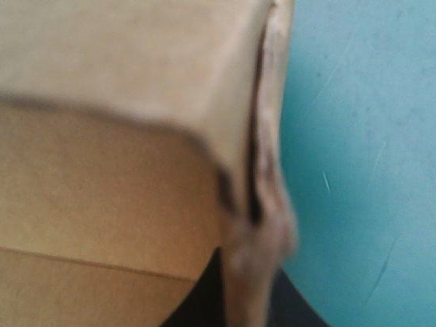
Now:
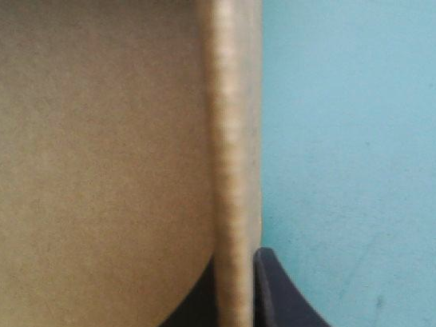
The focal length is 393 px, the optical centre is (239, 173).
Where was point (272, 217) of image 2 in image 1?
[312, 70]
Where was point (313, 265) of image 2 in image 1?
[392, 151]
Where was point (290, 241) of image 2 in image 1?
[347, 113]
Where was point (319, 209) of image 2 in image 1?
[405, 42]
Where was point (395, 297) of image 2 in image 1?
out of view
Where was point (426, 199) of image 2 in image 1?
out of view
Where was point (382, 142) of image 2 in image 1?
out of view
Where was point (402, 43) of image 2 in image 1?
out of view
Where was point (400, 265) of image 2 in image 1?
out of view
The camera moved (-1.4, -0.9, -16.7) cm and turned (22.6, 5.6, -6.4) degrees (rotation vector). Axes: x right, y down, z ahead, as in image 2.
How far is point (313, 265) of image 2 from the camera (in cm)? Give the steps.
In image 1: (392, 151)
Lens distortion: small
Without the rotation = (392, 151) rotated by (-22.6, -5.6, 6.4) degrees = (350, 325)
Shift in y = 325 − 265 = 60 px
Pixels from centre = 325 − 173 = 152 px
Depth = (focal length × move down − pixels from centre × move ahead) ÷ shift = (393 × (-0.9) − 152 × (-16.7)) ÷ 60 = (-353.7 − (-2538.4)) ÷ 60 = 2184.7 ÷ 60 = 36.4 cm
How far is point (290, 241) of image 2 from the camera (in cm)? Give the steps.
In image 1: (347, 113)
Lens distortion: small
Without the rotation = (347, 113) rotated by (-22.6, -5.6, 6.4) degrees = (306, 280)
Shift in y = 280 − 241 = 39 px
Pixels from centre = 280 − 173 = 107 px
Depth = (focal length × move down − pixels from centre × move ahead) ÷ shift = (393 × (-0.9) − 107 × (-16.7)) ÷ 39 = (-353.7 − (-1786.9)) ÷ 39 = 1433.2 ÷ 39 = 36.7 cm
